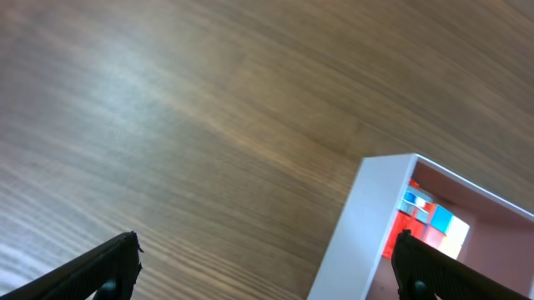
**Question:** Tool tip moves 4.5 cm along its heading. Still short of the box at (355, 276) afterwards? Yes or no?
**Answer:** Yes.

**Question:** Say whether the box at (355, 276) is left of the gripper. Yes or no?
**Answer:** No.

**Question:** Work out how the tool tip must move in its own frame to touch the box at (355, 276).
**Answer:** Right: 8.2 cm, then down: 14.2 cm, then forward: 10.2 cm.

